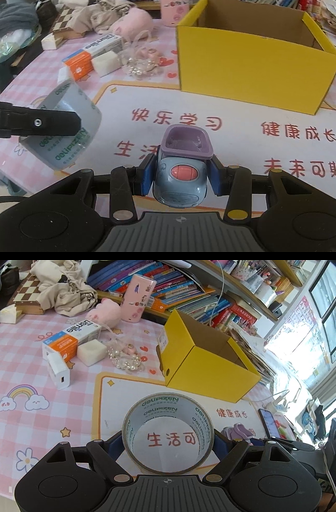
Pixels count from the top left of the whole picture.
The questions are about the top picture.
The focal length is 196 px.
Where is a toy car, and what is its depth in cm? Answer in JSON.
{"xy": [180, 171], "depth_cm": 11.5}
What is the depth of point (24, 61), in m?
0.48
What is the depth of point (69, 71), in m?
0.34
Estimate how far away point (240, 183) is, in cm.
7.8
